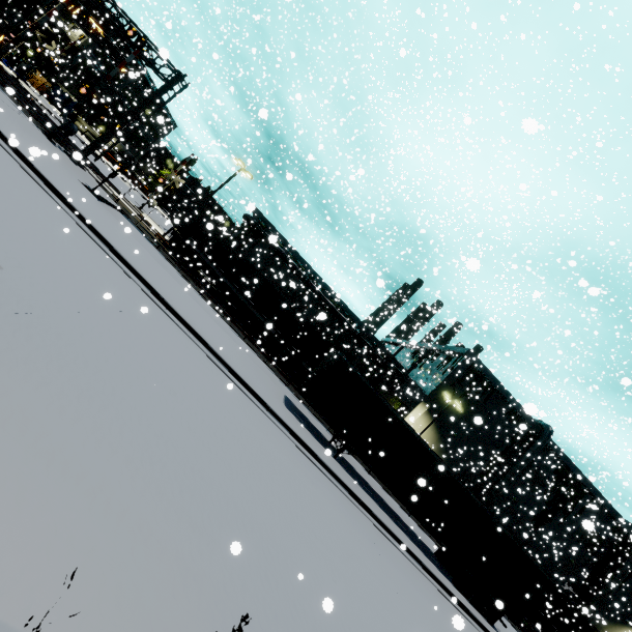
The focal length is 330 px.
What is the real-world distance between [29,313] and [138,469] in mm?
3147

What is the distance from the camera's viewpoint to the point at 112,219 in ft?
53.4

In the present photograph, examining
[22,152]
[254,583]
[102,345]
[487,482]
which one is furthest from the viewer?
[487,482]

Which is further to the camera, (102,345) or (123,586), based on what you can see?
(102,345)

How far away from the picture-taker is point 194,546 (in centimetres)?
438

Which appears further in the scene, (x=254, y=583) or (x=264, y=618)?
(x=254, y=583)

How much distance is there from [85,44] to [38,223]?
5696 centimetres

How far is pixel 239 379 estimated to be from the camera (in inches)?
507

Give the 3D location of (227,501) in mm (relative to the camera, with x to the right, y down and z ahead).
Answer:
(-1565, 3287, 5865)

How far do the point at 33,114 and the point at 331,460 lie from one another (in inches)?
1134

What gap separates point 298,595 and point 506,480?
3859 centimetres

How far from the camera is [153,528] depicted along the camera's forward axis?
405cm

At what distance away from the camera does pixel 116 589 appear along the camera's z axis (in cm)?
313

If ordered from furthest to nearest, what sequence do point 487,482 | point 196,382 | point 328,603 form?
point 487,482 > point 196,382 > point 328,603

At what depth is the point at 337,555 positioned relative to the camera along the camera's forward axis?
26.3 ft

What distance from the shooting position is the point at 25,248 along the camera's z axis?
699 cm

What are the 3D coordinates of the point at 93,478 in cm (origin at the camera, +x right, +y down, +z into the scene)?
(-261, 191, 390)

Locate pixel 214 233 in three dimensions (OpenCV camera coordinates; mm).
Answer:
(-8371, -6815, 27449)

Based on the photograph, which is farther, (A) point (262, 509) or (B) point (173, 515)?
(A) point (262, 509)

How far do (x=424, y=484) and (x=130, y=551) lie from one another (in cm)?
429

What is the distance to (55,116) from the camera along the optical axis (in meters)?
35.8

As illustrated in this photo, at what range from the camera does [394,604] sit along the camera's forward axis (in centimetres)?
865

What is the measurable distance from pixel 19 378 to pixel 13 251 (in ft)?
12.6
